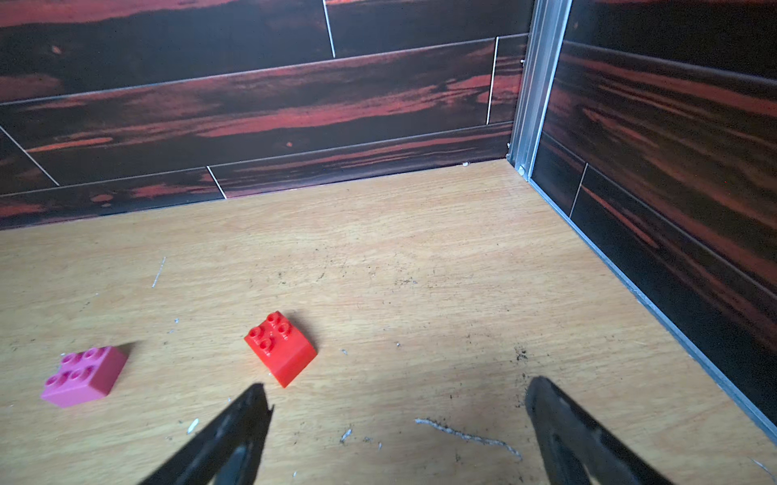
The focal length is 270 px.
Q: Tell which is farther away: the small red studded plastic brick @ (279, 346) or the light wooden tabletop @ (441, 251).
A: Looks like the light wooden tabletop.
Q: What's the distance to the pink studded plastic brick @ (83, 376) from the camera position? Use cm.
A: It's about 20.6 centimeters away.
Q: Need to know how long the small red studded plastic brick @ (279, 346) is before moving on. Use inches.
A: around 2.0 inches
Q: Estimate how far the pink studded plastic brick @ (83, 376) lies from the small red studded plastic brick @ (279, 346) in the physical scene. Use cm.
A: Looks like 14.8 centimeters.
